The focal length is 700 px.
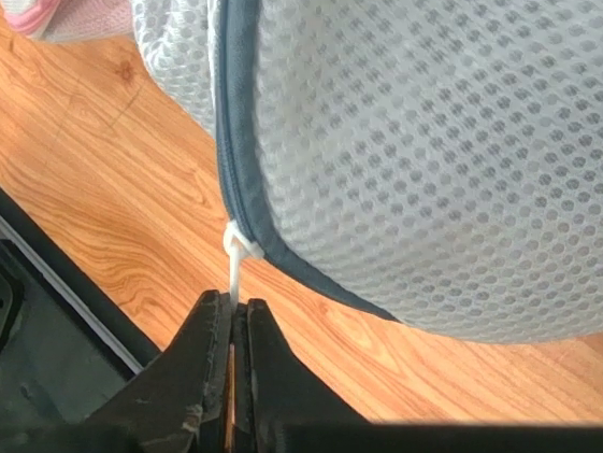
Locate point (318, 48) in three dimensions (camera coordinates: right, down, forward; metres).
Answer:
(0.003, -0.033, 0.129)

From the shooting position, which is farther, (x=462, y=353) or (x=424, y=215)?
(x=462, y=353)

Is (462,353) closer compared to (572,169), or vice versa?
(572,169)

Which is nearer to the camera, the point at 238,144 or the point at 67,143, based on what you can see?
the point at 238,144

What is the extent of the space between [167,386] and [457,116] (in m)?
0.082

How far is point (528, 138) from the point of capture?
0.480 feet

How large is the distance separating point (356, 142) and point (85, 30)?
21.0 centimetres

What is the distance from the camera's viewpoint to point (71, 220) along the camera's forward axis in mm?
413

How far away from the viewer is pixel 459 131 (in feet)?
0.471

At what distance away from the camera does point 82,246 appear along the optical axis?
40.6cm

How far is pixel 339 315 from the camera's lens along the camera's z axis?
296 mm

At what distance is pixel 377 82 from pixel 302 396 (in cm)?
6.9

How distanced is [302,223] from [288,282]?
0.168 m

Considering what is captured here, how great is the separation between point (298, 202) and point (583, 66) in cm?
6.1

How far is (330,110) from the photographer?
13.6 centimetres

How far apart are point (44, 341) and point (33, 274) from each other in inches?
1.74

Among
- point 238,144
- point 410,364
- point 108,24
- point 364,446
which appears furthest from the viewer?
point 108,24

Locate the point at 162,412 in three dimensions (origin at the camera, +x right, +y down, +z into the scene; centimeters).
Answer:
(-1.7, 2.3, 8.4)

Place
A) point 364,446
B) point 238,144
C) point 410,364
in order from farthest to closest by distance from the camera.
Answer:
point 410,364 → point 238,144 → point 364,446

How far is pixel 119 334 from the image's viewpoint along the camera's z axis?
1.250 feet

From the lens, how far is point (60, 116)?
0.426 m

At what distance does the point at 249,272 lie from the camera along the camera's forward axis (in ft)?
1.073

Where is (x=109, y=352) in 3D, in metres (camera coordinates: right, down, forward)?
(-0.109, 0.071, 0.384)
